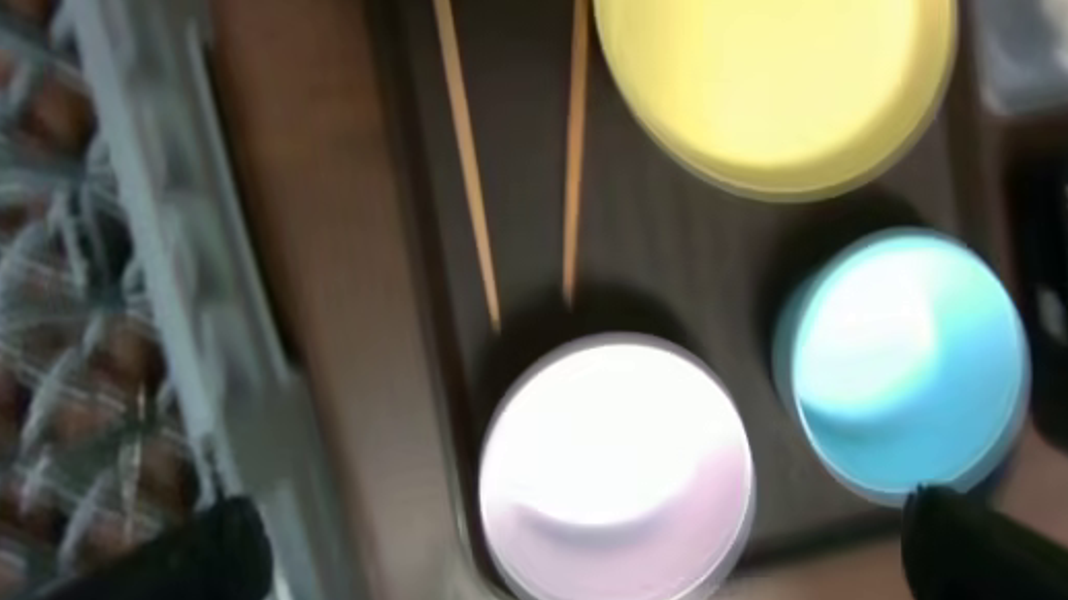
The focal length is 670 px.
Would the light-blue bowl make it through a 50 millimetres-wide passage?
no

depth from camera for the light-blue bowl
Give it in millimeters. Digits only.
349

